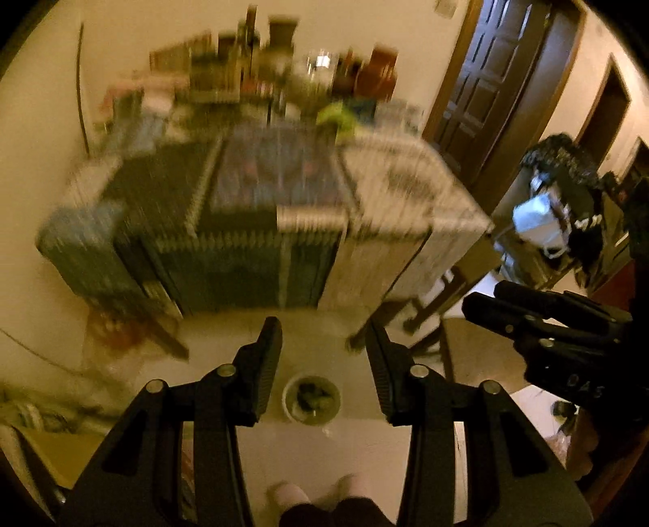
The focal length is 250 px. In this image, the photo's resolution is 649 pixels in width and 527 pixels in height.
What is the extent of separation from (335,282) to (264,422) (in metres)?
0.635

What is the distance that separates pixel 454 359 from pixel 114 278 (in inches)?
26.79

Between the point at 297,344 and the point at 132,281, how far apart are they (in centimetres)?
68.5

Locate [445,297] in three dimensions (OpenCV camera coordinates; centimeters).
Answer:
(40.0, 11.9, 74.5)

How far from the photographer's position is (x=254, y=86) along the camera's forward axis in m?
0.449

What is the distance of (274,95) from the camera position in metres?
0.472

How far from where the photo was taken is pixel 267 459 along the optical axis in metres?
0.616

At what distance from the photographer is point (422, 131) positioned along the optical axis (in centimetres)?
94.1

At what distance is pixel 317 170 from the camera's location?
35.0 centimetres

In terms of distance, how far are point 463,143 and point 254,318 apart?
181.6 centimetres

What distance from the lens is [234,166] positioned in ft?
1.091

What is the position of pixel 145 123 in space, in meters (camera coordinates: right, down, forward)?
(-0.369, -0.284, 0.359)

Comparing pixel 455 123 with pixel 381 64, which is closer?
pixel 381 64

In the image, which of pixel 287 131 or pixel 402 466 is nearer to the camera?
pixel 287 131

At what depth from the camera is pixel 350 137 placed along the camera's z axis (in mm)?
398

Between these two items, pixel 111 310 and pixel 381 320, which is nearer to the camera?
pixel 111 310

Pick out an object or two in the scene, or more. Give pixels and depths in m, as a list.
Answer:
- dark wooden door (487, 81): 1.090 m
- table (268, 227): 0.273 m
- small white trash bin (311, 399): 0.692 m

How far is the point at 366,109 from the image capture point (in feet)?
1.723
